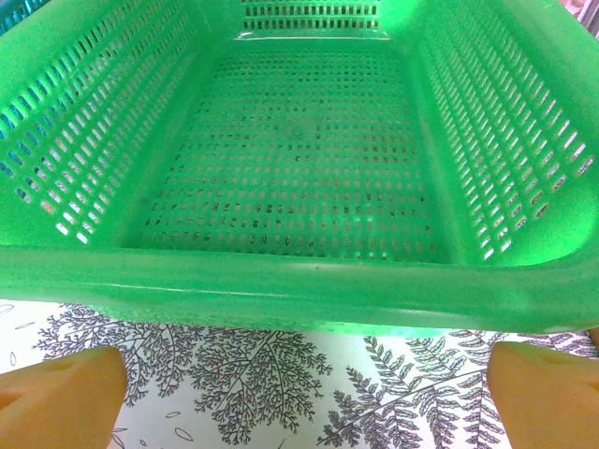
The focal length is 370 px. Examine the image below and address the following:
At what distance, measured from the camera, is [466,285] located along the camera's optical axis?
0.261 ft

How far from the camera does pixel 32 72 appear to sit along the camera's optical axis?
0.171m

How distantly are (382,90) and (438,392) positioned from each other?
239 millimetres

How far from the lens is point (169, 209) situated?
0.227 meters

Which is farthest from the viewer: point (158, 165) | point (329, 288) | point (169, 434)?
point (158, 165)

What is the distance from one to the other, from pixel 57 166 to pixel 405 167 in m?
0.201

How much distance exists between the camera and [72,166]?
18.9 cm

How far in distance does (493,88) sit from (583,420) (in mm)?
179

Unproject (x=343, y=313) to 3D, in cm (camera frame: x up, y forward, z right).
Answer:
(-2.0, 8.3, 0.9)

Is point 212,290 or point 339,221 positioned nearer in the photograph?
point 212,290

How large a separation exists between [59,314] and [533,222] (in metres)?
0.228

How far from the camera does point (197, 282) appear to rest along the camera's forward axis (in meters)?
0.083

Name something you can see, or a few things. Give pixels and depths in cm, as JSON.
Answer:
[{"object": "green basket", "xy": [282, 291], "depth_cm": 8.2}]

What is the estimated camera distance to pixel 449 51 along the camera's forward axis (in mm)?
263

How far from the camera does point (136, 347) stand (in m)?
0.174

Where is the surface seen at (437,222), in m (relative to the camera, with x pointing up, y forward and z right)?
(0.001, 0.211, 0.078)

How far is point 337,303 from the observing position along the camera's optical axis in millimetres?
81

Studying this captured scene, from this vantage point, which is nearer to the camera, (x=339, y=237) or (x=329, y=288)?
(x=329, y=288)
